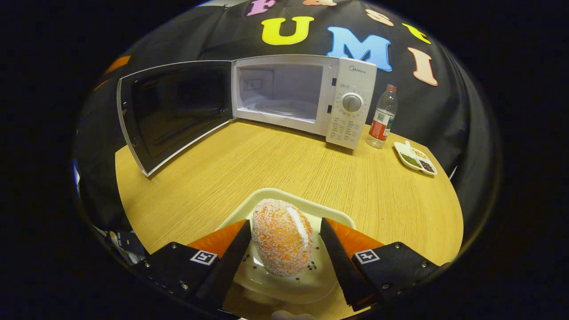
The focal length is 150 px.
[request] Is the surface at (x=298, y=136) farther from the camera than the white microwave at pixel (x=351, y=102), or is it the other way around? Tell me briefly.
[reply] The surface at (x=298, y=136) is further.
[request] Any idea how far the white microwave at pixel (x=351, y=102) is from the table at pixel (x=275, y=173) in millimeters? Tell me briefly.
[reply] The distance is about 225 mm.
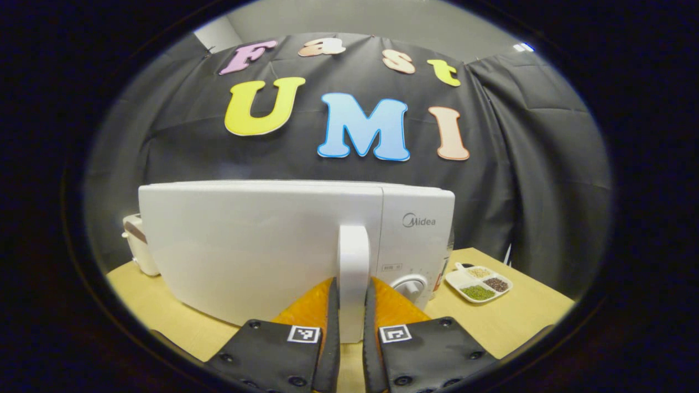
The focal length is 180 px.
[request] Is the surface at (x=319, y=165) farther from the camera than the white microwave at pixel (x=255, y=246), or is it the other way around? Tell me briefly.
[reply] The surface at (x=319, y=165) is further.
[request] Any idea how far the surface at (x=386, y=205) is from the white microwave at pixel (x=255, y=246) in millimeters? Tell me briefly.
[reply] The distance is about 124 mm.
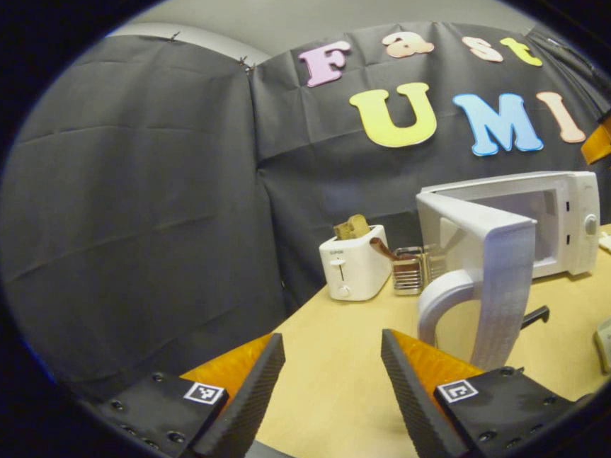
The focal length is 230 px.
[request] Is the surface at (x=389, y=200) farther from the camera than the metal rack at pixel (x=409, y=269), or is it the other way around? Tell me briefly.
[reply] The surface at (x=389, y=200) is further.
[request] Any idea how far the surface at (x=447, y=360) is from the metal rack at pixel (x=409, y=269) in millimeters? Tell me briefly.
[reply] The distance is about 456 mm.
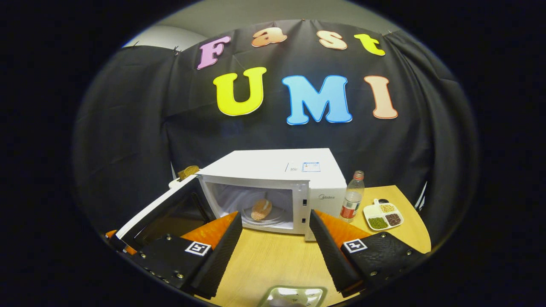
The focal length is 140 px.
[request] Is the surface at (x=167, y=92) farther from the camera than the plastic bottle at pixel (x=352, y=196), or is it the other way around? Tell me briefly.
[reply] The surface at (x=167, y=92) is further.
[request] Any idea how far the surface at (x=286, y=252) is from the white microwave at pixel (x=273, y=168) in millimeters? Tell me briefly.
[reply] The distance is about 285 mm.
